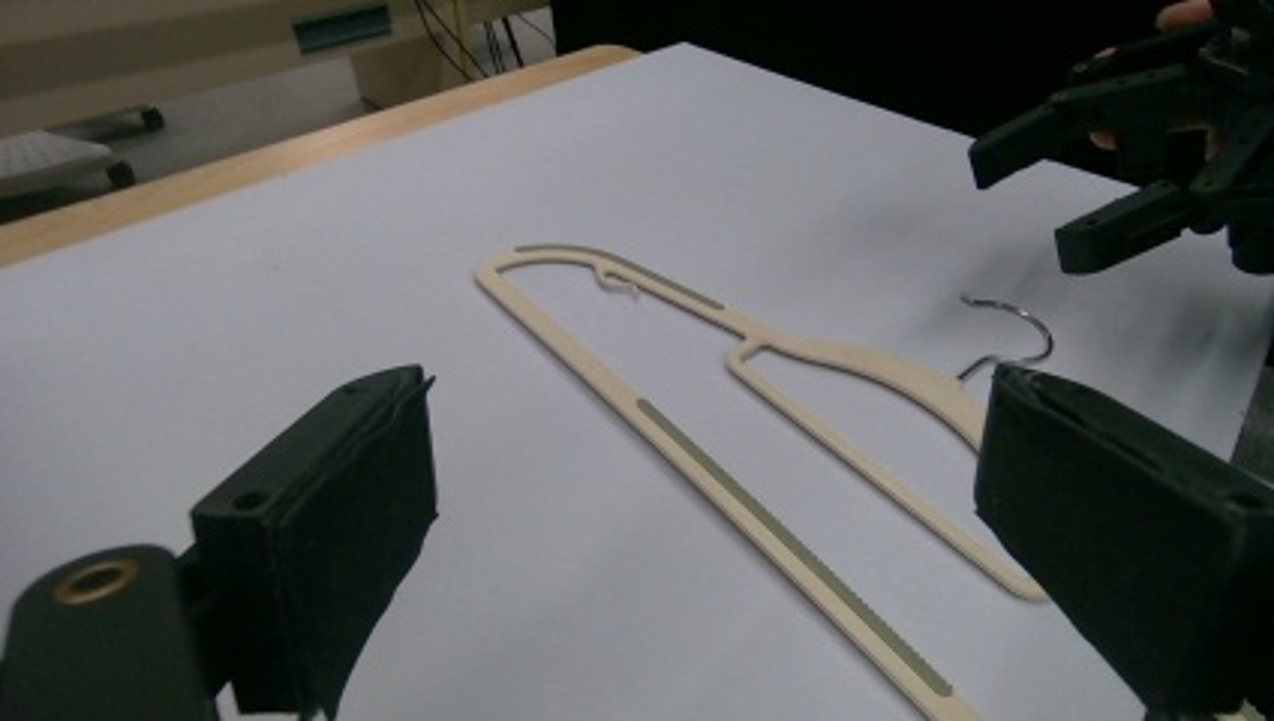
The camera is 20.4 cm above the tabletop.
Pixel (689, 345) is 0.0 cm above the tabletop.
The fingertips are 12.2 cm off the tabletop.
